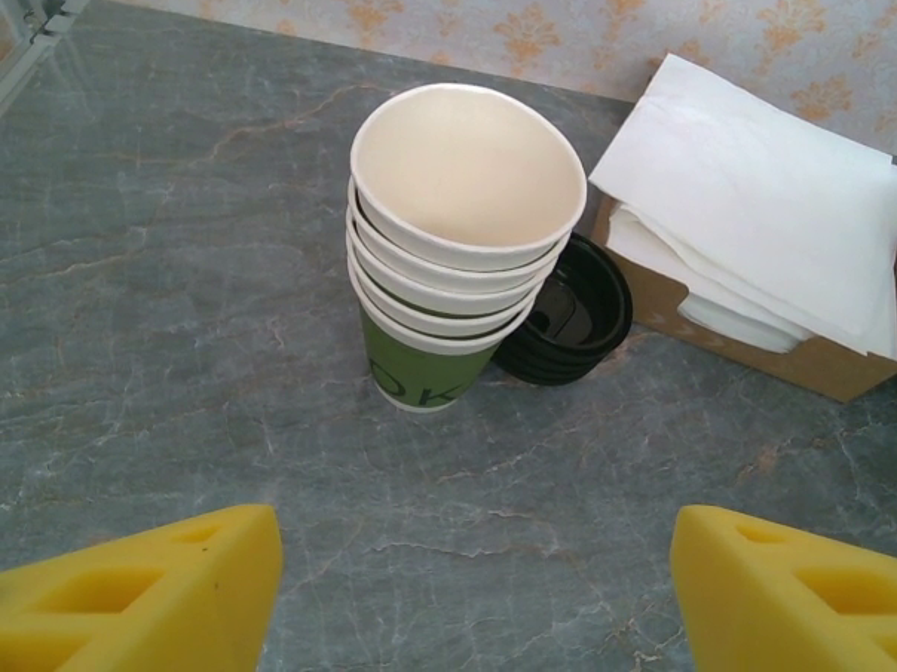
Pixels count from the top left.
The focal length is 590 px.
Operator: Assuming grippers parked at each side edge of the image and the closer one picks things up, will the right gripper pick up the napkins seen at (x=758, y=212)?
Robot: yes
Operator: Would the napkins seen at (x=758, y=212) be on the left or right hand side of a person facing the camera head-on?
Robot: left
